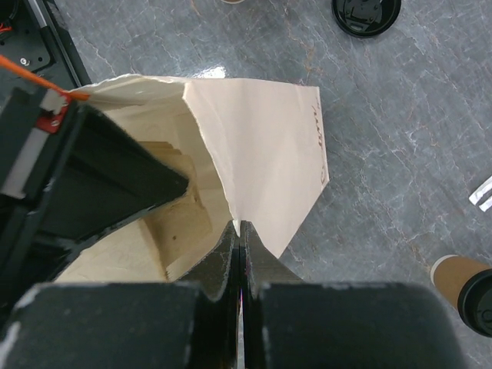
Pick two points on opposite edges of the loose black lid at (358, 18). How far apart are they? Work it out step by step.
True size: about 8.0 cm
Endpoints: (335, 18), (396, 18)
Apparent size = 396 - 335 = 61 px
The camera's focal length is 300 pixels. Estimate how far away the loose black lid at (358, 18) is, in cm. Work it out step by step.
Distance = focal length * true size / apparent size = 300 * 8.0 / 61 = 39.3 cm
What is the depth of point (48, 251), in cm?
12.4
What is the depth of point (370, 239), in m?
0.458
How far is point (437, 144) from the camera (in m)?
0.436
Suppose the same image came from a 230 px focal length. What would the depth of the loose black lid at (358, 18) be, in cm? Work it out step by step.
Distance = focal length * true size / apparent size = 230 * 8.0 / 61 = 30.2 cm
